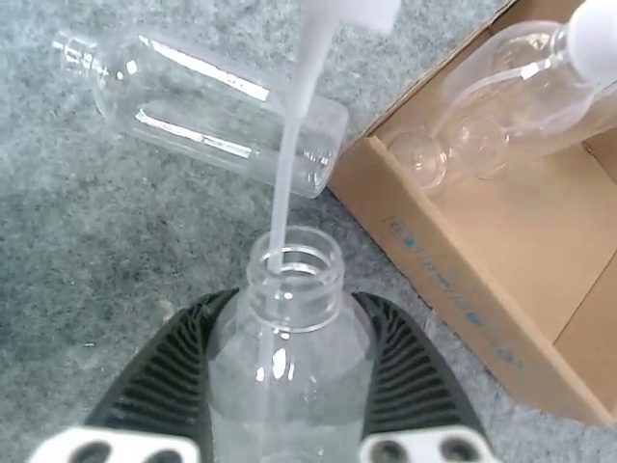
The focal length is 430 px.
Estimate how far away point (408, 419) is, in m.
0.085
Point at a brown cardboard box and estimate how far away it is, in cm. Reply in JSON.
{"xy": [511, 258], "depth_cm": 23.8}
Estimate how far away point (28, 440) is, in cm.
15.9
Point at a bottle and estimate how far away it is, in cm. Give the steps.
Pixel: (290, 352)
Opposite edges: (208, 344), (373, 344)
Size in pixels = 373 − 208 = 165 px
True size ≈ 4.1 cm
Distance = focal length × true size ÷ size in pixels = 430 × 4.1 ÷ 165 = 10.7 cm
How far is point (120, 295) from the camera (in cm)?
17.7
